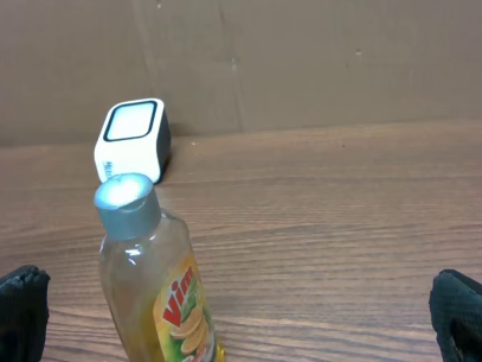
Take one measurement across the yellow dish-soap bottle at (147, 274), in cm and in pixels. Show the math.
Real size ≈ 5.3 cm
Edges: (103, 288), (195, 261)
Size in the image = √((195 - 103)² + (288 - 261)²) = 96 px
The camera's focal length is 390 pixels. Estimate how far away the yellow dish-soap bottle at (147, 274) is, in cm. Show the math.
Depth = focal length · real size / size in the image = 390 · 5.3 / 96 = 21.5 cm
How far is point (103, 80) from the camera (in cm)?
67.5
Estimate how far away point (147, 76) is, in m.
0.652
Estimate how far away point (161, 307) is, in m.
0.217
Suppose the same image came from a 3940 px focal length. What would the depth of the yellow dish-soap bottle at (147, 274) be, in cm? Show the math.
Depth = focal length · real size / size in the image = 3940 · 5.3 / 96 = 217.5 cm
